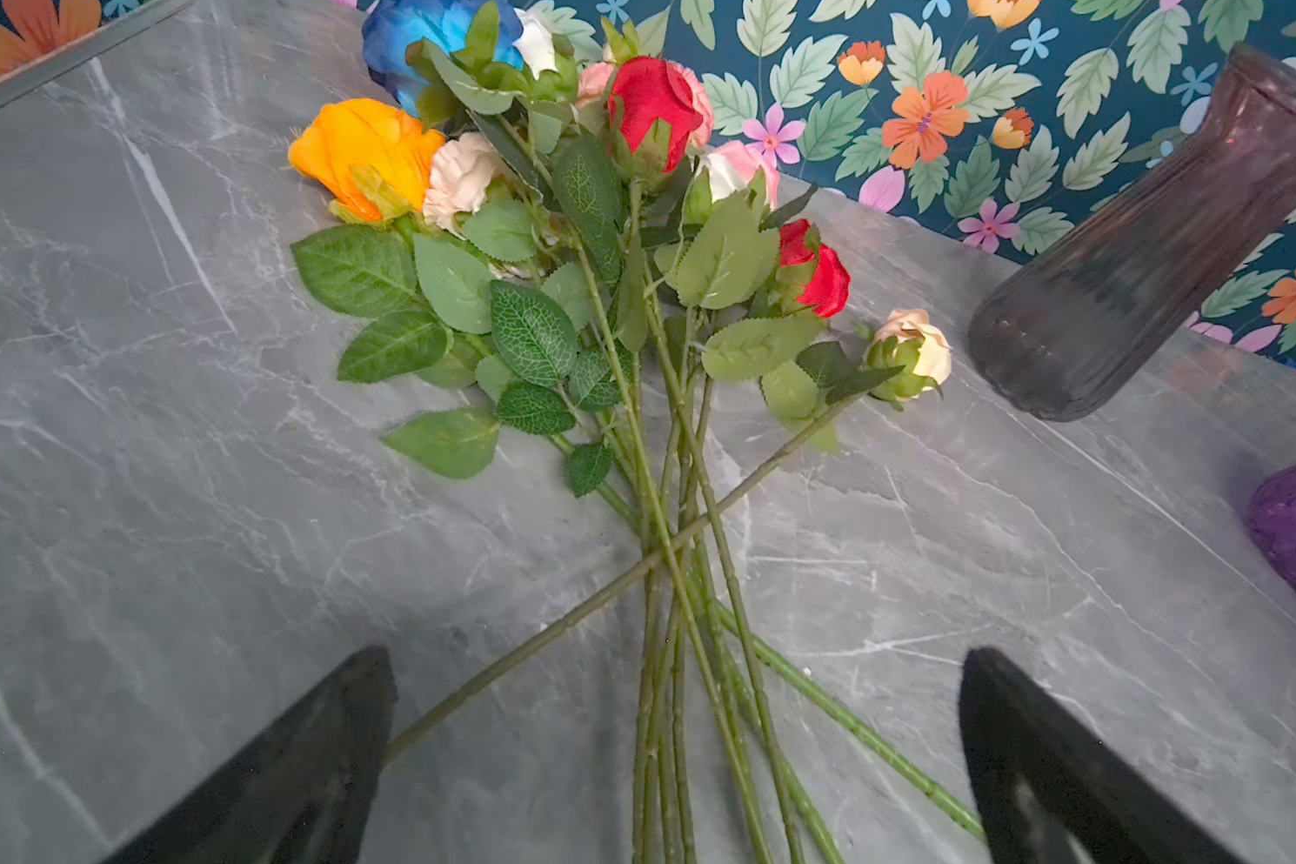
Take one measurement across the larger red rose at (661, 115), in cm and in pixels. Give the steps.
Real size ≈ 4.8 cm
Endpoints: (614, 82), (691, 135)
Size in the image = √((691 - 614)² + (135 - 82)²) = 93 px
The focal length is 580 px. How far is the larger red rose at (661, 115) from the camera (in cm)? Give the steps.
Depth = focal length · real size / size in the image = 580 · 4.8 / 93 = 29.9 cm
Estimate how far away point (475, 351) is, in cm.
27.7
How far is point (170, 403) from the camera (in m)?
0.22
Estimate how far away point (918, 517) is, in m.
0.32
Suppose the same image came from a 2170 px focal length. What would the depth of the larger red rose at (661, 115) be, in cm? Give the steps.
Depth = focal length · real size / size in the image = 2170 · 4.8 / 93 = 112.0 cm
